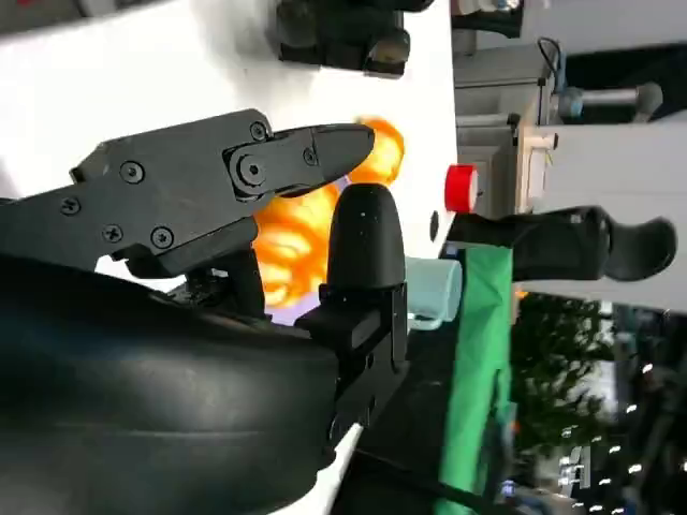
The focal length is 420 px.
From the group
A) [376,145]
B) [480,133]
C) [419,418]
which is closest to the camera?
[376,145]

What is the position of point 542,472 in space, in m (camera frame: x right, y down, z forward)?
(1.964, 2.095, 4.121)

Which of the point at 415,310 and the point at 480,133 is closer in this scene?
the point at 415,310

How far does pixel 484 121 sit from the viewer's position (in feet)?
5.444

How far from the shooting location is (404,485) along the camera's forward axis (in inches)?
31.31

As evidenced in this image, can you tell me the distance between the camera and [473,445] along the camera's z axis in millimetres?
879

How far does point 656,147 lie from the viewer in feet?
5.597

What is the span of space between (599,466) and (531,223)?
420.0 centimetres

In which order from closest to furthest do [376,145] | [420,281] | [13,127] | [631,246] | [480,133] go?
[13,127] → [376,145] → [420,281] → [631,246] → [480,133]

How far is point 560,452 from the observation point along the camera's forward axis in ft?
12.943

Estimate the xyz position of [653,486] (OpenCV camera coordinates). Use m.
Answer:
(3.104, 2.268, 4.188)

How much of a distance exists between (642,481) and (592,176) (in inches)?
158.76

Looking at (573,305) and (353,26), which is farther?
(573,305)

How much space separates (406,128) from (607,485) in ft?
17.195

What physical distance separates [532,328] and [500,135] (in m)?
2.708

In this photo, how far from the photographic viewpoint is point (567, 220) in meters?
1.363

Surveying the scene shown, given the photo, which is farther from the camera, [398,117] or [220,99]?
[398,117]

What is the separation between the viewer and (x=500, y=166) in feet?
5.624

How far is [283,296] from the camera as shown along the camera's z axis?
0.304 metres

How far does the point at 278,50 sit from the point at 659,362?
208.17 inches

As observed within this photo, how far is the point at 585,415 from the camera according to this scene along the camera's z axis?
3.753 metres

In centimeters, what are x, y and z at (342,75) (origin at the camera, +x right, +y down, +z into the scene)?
(-0.1, -18.0, 40.5)

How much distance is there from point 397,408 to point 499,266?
0.488m
